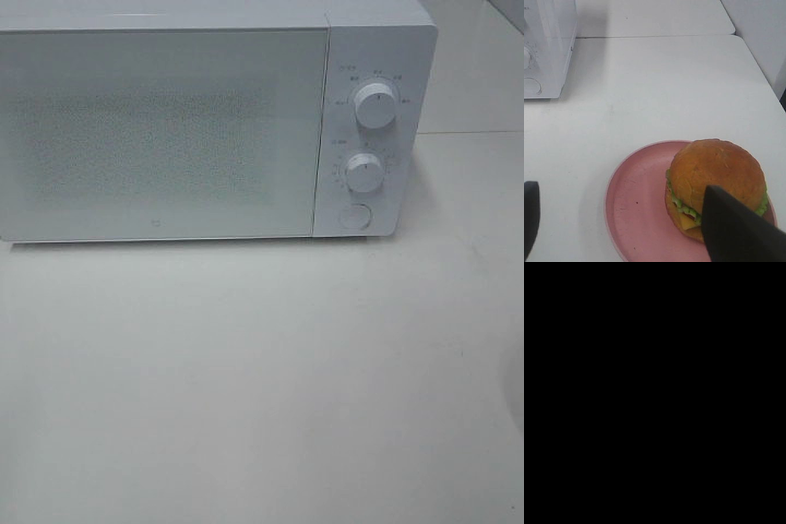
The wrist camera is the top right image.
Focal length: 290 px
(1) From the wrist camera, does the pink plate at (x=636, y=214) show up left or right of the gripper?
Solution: right
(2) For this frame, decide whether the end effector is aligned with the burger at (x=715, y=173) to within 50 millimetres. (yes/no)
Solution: No
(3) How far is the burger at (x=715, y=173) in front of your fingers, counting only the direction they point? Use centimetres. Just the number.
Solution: 12.7
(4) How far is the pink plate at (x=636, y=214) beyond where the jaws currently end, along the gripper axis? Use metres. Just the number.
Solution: 0.186
